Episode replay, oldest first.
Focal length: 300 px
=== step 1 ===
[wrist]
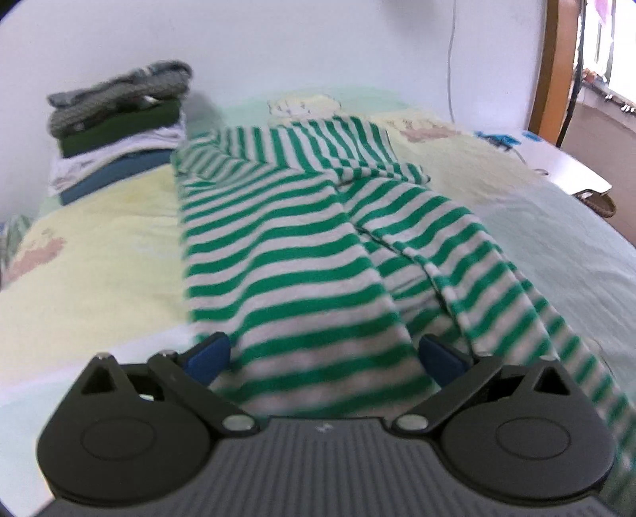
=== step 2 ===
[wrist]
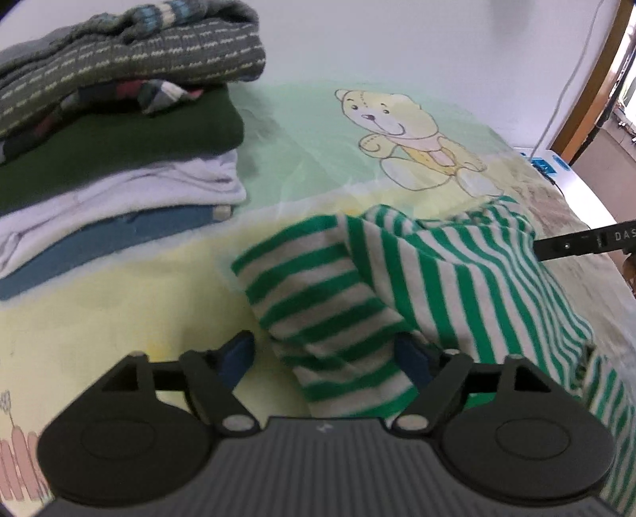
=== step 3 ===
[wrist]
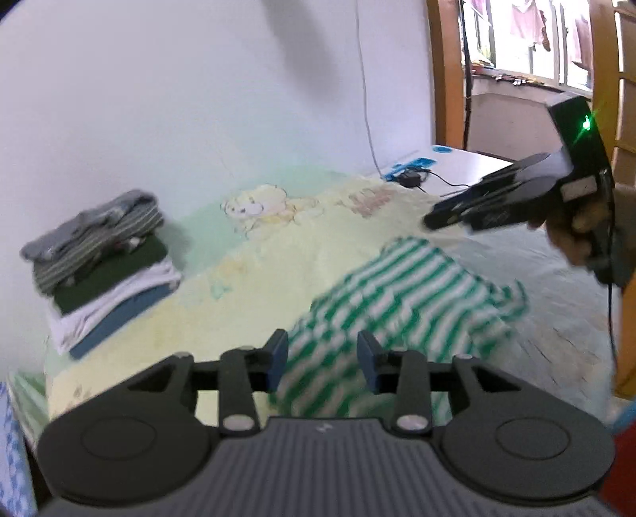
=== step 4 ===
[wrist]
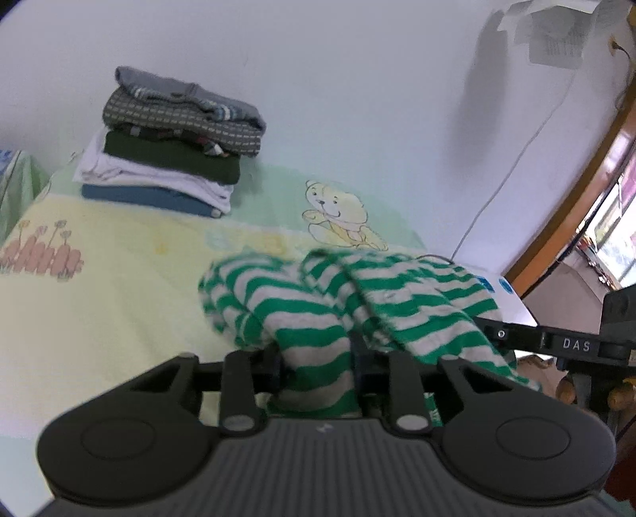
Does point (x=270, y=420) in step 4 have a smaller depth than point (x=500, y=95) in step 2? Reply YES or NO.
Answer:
YES
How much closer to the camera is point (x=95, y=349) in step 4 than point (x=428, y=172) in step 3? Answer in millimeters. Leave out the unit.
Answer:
781
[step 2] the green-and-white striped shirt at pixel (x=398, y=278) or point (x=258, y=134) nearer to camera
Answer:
green-and-white striped shirt at pixel (x=398, y=278)
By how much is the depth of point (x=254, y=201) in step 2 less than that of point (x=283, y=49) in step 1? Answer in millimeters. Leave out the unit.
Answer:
301
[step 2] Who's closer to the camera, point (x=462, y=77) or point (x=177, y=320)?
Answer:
point (x=177, y=320)
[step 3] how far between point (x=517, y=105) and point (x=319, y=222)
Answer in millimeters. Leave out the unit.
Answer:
2330
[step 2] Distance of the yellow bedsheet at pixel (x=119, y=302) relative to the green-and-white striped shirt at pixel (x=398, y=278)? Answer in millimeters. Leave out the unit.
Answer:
170
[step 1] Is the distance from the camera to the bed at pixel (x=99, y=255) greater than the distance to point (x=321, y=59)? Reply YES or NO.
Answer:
NO
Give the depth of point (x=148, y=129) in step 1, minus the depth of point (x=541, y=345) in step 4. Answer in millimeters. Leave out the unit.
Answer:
179
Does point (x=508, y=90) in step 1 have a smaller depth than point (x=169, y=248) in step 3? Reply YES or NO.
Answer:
NO
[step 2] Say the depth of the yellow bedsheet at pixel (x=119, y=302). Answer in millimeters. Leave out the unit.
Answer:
154
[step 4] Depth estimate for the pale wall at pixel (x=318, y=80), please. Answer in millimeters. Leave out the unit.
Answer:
513
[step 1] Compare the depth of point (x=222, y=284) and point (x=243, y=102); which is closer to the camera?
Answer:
point (x=222, y=284)
